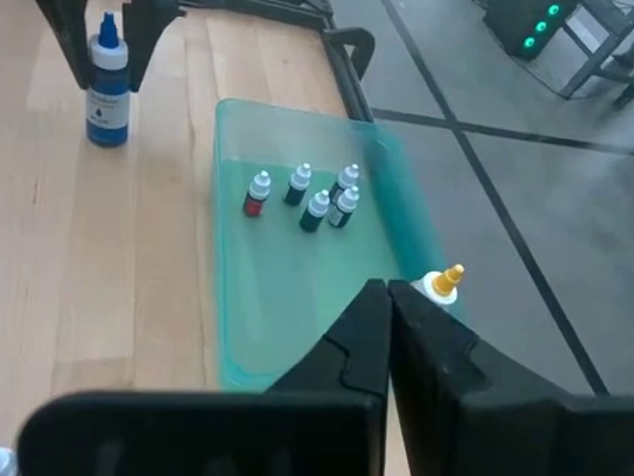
Looking through the camera, the blue bottle is about 36.5 cm away.
Lengthwise, the blue bottle comes in at around 11.4 cm.
Measured from the camera, the translucent green tray is 39.8 cm away.
